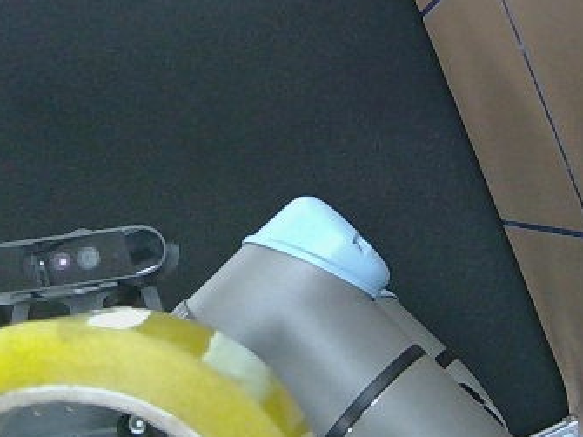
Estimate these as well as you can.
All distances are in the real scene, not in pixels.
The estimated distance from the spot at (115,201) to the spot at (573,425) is ninety centimetres.
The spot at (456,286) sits one hundred forty-three centimetres from the camera.
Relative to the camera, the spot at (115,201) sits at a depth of one hundred forty-two centimetres.
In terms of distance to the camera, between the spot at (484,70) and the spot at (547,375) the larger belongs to the spot at (547,375).
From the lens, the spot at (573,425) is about one hundred forty-two centimetres away.
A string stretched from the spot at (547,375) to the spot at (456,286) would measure twenty-three centimetres.
